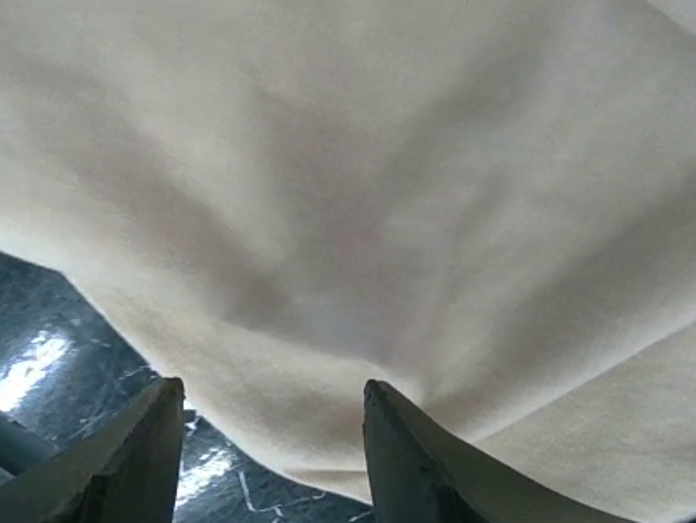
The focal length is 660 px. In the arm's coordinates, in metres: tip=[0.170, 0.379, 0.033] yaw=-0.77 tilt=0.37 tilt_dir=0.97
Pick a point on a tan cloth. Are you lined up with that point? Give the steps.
Tan cloth: at (468, 154)
Going straight down, the gripper lands at: (275, 349)
Offset right in the picture ≈ 0.043 m
Offset up in the picture ≈ 0.050 m
Picture right, in the arm's axes = (cos(yaw), sin(yaw)) = (cos(-0.77), sin(-0.77)) = (0.718, -0.696)
Picture up, in the arm's axes = (-sin(yaw), cos(yaw)) = (0.696, 0.718)
Move = offset right × picture right + offset up × picture up = 0.043 × (0.718, -0.696) + 0.050 × (0.696, 0.718) = (0.066, 0.006) m
Goal = tip + move = (0.170, 0.379) + (0.066, 0.006) = (0.236, 0.385) m
Length of the move = √(0.066² + 0.006²) = 0.066 m
Lined up (within 0.02 m)? 0.066 ≥ 0.02, so no
